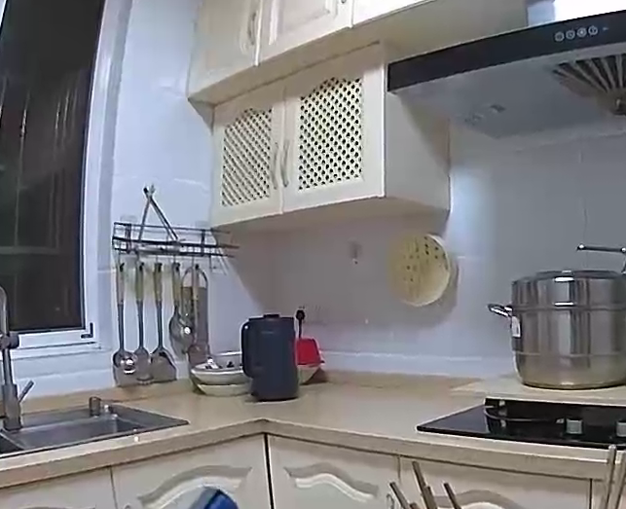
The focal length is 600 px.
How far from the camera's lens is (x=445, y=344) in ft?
5.690

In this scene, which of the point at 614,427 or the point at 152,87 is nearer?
the point at 614,427

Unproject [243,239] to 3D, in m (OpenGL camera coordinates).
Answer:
(-0.250, 0.055, -2.150)

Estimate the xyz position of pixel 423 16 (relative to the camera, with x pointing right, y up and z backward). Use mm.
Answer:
(246, 602, -1402)

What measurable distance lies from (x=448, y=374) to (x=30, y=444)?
1174 millimetres

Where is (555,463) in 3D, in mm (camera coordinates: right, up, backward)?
(400, -351, -901)

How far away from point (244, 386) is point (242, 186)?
2.084 feet

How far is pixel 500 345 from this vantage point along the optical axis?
1603mm

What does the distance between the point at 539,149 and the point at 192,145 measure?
1.141 metres

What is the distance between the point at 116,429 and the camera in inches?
51.37

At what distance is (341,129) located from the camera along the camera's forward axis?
1.640 meters

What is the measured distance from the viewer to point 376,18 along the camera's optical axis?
1.448 m

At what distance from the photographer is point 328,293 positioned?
206.8 cm

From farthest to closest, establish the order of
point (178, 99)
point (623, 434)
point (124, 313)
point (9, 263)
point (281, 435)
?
1. point (178, 99)
2. point (124, 313)
3. point (9, 263)
4. point (281, 435)
5. point (623, 434)

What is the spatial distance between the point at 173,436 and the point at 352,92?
0.999 m

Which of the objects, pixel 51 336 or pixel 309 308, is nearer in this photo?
pixel 51 336

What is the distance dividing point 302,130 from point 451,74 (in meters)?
0.647

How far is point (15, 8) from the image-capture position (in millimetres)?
1643

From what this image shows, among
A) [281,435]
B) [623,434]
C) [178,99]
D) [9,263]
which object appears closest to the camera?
[623,434]

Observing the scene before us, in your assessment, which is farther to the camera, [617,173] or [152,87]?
[152,87]

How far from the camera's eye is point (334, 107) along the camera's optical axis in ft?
5.460

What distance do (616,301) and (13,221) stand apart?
1.629 meters

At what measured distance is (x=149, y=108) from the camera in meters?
1.913
